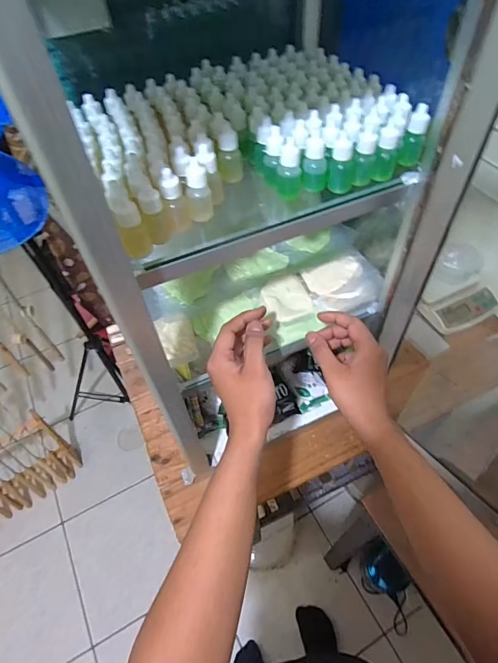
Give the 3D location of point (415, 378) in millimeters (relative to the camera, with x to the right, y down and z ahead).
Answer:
(326, 93, 780)

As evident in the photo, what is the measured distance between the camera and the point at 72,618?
1.260m

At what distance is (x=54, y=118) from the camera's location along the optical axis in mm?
211

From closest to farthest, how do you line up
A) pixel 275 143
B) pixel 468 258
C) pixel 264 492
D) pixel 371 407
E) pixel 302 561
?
pixel 275 143 → pixel 371 407 → pixel 264 492 → pixel 468 258 → pixel 302 561

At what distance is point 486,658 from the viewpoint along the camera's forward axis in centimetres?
33.5

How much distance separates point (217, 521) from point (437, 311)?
66.7 centimetres

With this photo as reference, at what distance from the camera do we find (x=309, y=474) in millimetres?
691

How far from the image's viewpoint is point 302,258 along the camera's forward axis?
0.589 meters

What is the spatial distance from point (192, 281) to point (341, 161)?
0.270 meters

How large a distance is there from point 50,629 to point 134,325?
1.399 m

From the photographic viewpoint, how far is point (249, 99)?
420 mm

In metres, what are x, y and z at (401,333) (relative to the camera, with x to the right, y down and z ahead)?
(0.203, 0.003, 0.529)

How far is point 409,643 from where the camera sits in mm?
1160

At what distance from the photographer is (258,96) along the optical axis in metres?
0.419

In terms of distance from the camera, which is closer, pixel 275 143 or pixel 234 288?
pixel 275 143

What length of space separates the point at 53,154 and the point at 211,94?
0.877 ft

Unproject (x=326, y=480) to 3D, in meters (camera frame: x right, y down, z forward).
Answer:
(0.219, 0.421, 1.121)

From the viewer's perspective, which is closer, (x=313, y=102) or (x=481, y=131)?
(x=481, y=131)

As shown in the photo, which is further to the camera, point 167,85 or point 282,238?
point 282,238

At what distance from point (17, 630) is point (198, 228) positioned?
1.506 m

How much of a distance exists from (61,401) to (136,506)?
1.748 feet

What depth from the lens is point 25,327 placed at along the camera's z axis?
3.659 ft

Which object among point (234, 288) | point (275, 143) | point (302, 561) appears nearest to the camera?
point (275, 143)
